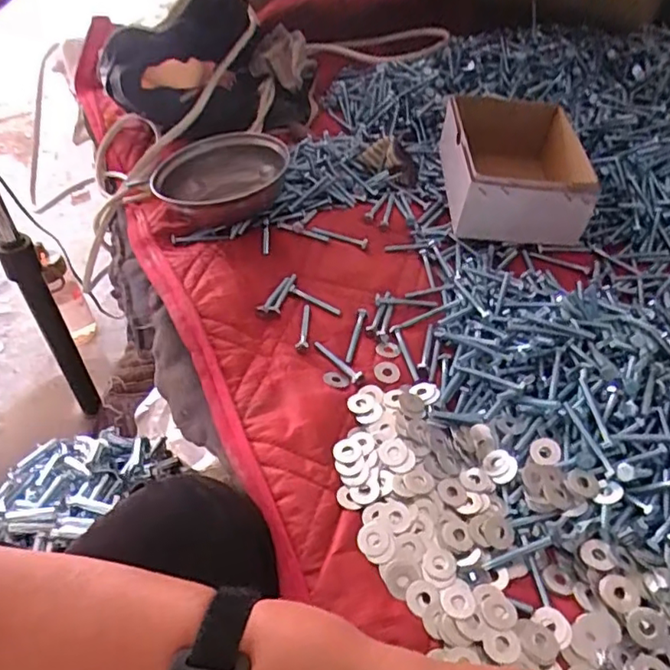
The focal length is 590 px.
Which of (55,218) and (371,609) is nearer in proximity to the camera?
(371,609)

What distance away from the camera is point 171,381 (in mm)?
513

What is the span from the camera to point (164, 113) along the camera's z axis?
0.680 meters

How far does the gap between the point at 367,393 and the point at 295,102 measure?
47.4cm

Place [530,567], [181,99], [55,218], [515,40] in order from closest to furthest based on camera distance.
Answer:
1. [530,567]
2. [181,99]
3. [515,40]
4. [55,218]

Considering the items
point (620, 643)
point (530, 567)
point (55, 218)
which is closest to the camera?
point (620, 643)

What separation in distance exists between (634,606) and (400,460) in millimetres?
167

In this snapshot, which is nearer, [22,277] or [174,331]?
[174,331]

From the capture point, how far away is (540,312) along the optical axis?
0.503 meters

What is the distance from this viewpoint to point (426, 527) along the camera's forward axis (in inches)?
15.86

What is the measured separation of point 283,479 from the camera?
418mm

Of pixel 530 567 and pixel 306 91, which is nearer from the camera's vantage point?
pixel 530 567

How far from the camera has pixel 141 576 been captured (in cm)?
29.7

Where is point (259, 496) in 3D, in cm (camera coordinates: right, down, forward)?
(-5.3, 11.5, 41.9)

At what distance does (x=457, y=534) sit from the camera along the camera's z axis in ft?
1.307

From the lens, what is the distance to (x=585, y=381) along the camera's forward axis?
0.456 meters

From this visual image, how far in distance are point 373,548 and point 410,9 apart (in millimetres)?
745

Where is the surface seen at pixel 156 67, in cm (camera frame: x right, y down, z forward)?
(-18.7, -28.0, 60.7)

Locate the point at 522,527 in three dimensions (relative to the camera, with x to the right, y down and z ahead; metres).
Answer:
(0.128, 0.131, 0.403)

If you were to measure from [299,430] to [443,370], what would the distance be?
0.136 meters

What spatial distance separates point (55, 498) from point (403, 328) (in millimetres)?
405

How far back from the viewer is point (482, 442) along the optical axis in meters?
0.448

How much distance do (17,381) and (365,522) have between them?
854 mm
